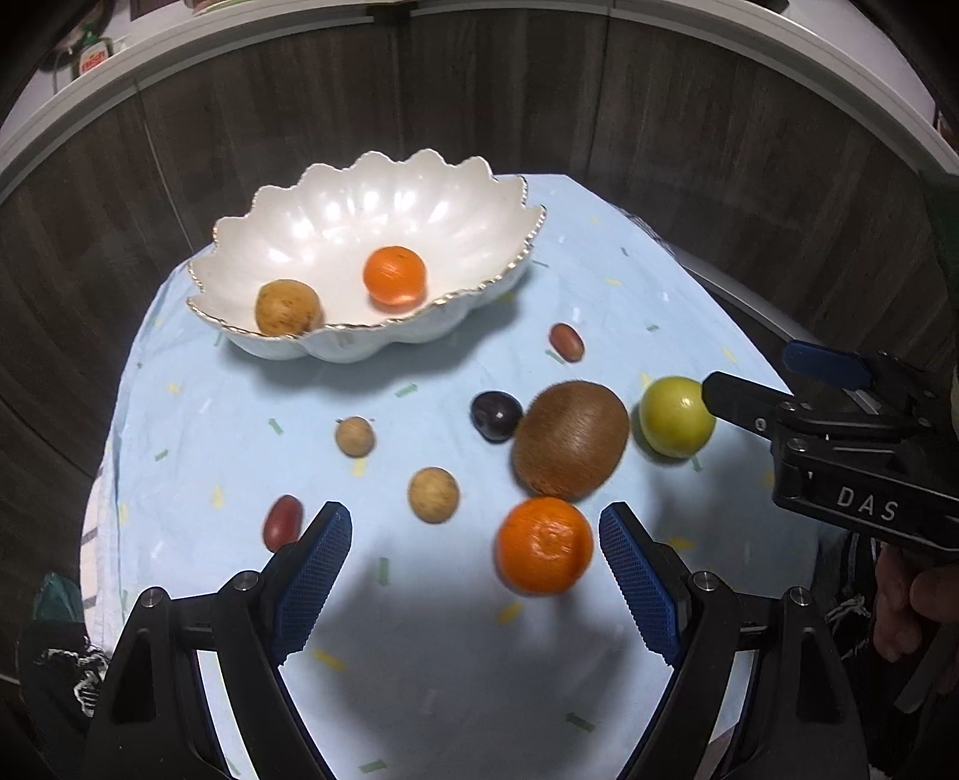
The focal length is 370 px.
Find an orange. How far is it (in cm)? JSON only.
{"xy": [544, 540], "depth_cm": 14.5}
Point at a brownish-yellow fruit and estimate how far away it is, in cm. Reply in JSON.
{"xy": [287, 304], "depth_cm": 20.9}
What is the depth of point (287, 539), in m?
0.17
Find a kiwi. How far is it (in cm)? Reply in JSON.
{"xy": [574, 431], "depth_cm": 16.1}
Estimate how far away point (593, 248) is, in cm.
32.2
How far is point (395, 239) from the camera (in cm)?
32.4
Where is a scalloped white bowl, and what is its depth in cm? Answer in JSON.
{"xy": [471, 225], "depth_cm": 31.3}
